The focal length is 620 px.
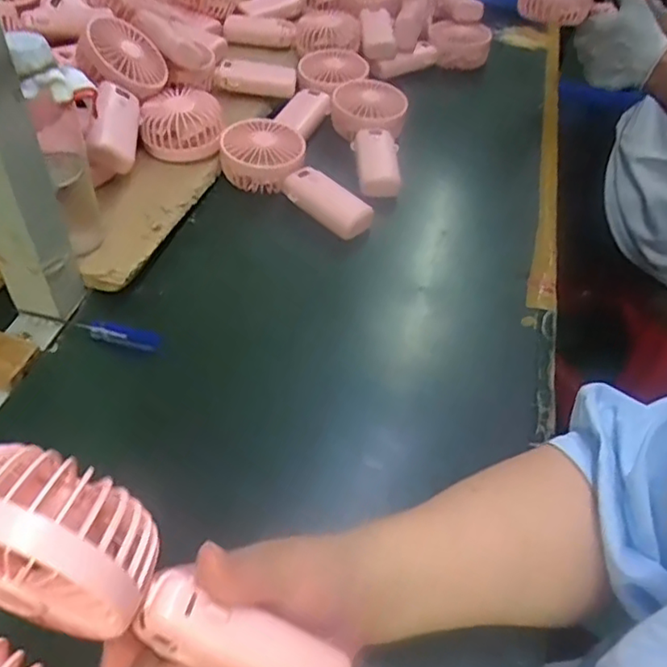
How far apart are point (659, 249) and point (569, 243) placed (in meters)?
0.236

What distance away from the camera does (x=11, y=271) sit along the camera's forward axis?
0.472 metres

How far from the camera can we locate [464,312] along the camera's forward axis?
21.39 inches

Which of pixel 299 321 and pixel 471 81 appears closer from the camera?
pixel 299 321

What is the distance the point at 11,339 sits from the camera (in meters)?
0.472

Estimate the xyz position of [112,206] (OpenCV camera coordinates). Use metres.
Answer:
(-0.207, -0.119, 0.578)

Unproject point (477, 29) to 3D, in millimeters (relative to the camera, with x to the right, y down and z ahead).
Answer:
(193, -409, 831)

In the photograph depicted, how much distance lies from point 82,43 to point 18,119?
0.823 feet

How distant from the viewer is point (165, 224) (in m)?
0.569

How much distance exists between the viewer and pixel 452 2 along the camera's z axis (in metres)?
0.849

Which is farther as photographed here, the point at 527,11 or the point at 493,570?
the point at 527,11

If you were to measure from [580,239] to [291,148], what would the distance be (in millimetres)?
679

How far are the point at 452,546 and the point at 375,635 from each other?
0.208ft

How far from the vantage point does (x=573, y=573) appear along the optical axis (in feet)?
1.080

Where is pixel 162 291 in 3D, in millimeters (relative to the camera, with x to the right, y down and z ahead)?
(-150, -37, 540)

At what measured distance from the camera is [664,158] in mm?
878

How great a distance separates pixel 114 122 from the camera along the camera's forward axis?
581 millimetres

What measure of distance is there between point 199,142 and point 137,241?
0.139 metres

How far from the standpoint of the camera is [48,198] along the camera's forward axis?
17.49 inches

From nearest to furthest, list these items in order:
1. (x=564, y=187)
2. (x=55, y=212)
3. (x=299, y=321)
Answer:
(x=55, y=212), (x=299, y=321), (x=564, y=187)

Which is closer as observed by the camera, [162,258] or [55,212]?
[55,212]

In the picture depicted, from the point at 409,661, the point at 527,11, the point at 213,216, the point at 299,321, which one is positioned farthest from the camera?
the point at 527,11

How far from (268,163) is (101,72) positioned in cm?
18.1
